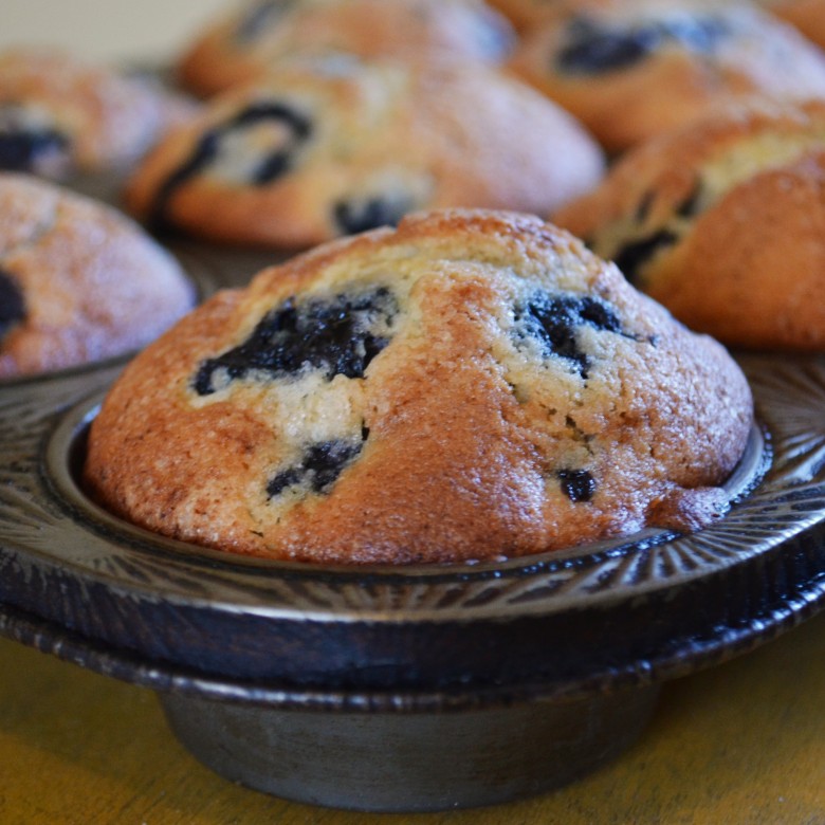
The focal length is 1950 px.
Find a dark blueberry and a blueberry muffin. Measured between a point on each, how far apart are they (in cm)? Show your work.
Dark blueberry: at (310, 340), depth ≈ 20.6 cm
Blueberry muffin: at (423, 406), depth ≈ 19.6 cm
Offset in the image plane ≈ 1.4 cm
Depth offset = 20.6 - 19.6 = 1.0 cm
Total distance = √(offset in the image plane² + depth offset²) = √(1.4² + 1.0²) = 1.7 cm
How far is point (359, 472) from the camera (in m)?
0.19
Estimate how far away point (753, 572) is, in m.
0.19
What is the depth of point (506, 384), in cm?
19.8
